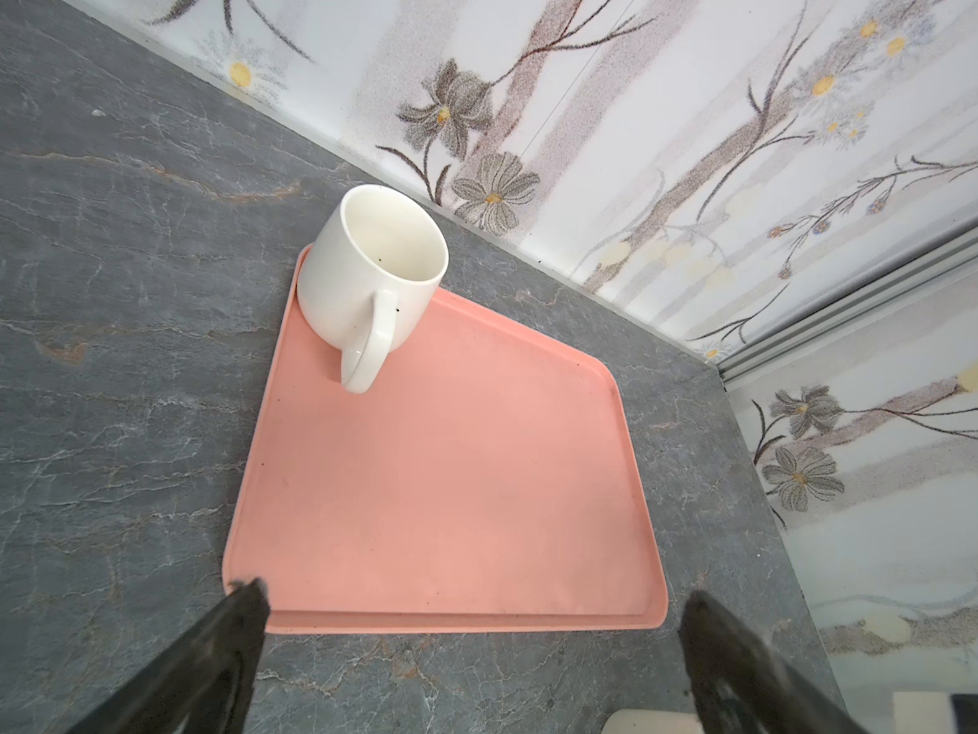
* **the pink tray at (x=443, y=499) sideways correction:** 0.02 meters left
* **the plain white ceramic mug sideways correction:** 0.05 meters left
* **the white handle sideways correction:** 0.06 meters left
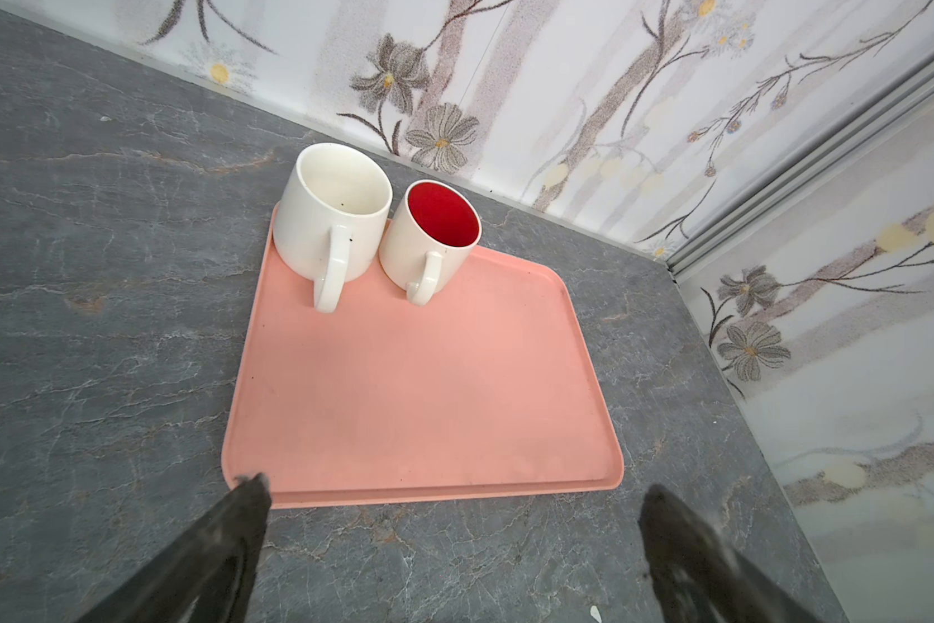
* **the plain white ceramic mug at (x=338, y=190) sideways correction:** 0.10 meters left
* **the white handle at (x=330, y=283) sideways correction:** 0.09 meters left
* **the pink tray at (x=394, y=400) sideways correction:** 0.05 meters left
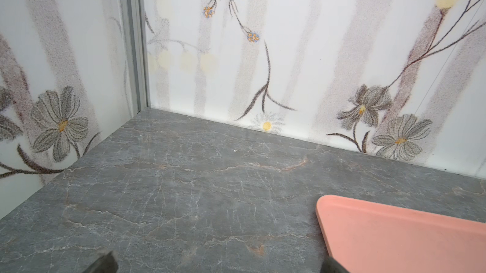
* **the pink tray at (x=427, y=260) sideways correction:** 0.24 meters right
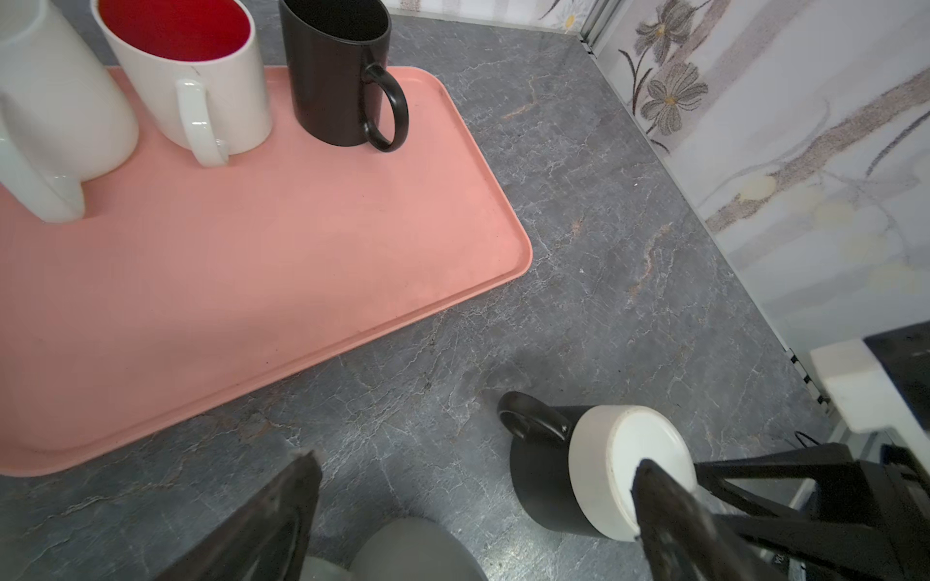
* **the white handle at (x=211, y=150) sideways correction:** 0.18 meters left
